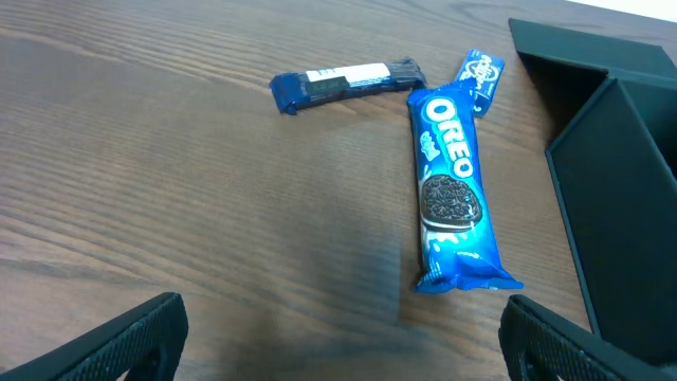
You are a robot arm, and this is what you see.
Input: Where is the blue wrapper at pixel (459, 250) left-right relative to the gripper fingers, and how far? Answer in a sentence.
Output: Taken left-right from the claw, the blue wrapper at pixel (459, 250) is located 6.6 centimetres right.
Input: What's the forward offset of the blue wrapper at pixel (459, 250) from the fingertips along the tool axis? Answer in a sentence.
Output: The remaining forward travel before the fingers are even with the blue wrapper at pixel (459, 250) is 8.7 centimetres.
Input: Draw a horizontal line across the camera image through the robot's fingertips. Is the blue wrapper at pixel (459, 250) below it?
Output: No.
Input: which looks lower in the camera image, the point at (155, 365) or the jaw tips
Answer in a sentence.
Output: The point at (155, 365) is lower in the camera image.
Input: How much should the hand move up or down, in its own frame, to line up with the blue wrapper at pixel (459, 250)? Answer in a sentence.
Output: The up/down offset of the blue wrapper at pixel (459, 250) from the tool axis, in the end effector's frame, is 4.2 centimetres down.
